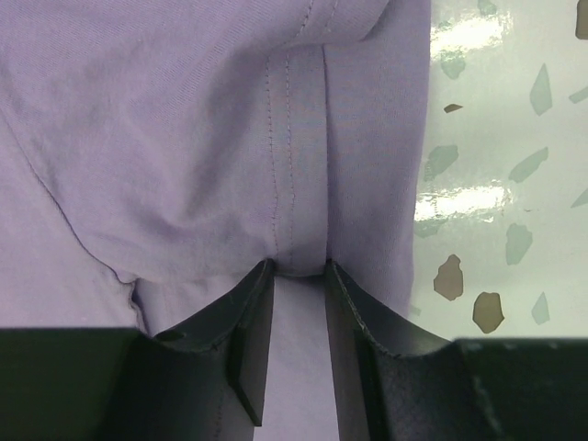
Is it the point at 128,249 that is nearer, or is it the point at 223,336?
the point at 223,336

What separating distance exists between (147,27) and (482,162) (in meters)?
0.13

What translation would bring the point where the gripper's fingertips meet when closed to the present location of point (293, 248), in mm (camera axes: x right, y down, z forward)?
(-2, -9, -1)

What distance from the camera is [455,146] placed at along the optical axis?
0.13 metres

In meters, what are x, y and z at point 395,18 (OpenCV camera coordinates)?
(0.030, -0.067, 0.115)

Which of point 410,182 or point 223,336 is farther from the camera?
point 410,182

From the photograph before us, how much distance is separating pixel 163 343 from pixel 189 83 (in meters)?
0.10

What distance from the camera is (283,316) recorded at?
0.17 m

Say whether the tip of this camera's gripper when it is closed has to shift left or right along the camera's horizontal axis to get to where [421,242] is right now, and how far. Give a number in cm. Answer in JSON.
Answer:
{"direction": "right", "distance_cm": 4.9}

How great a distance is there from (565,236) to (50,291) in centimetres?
23.0

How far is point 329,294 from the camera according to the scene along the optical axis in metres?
0.13

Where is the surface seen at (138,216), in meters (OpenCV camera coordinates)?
(-0.069, -0.004, 0.153)

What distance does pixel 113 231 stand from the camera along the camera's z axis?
15.7 centimetres

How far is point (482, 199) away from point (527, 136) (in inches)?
1.01

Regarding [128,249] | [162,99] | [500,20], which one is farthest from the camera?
[128,249]

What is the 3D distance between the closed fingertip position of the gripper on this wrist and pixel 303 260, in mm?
4

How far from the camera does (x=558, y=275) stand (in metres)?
0.14

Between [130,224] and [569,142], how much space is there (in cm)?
17.0

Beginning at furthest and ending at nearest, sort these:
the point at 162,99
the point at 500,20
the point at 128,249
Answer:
1. the point at 128,249
2. the point at 162,99
3. the point at 500,20

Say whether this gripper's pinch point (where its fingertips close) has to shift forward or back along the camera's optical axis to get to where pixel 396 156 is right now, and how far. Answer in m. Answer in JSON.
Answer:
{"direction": "back", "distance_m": 0.018}

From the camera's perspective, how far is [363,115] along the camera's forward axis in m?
0.13

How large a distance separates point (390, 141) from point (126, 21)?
101mm

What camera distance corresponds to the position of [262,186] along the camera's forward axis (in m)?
0.14

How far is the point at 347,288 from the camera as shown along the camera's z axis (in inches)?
4.31

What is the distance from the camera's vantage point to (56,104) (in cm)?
14.0

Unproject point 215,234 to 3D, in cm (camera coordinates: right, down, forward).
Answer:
(-3.6, 0.4, 15.2)
